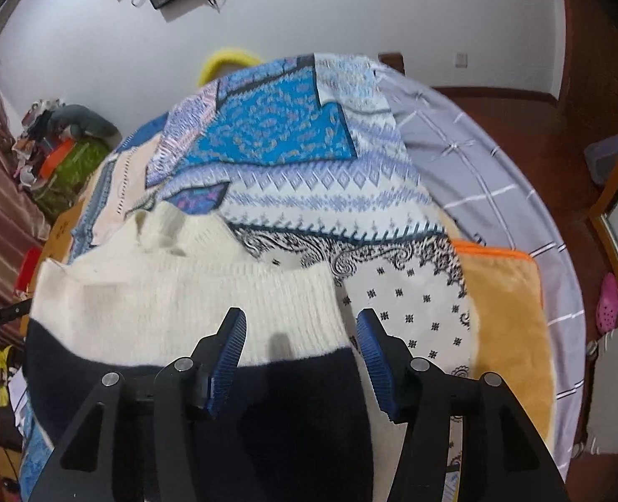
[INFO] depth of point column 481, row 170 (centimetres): 25.3
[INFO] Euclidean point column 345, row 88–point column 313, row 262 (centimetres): 33.9
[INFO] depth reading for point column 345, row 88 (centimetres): 37.9
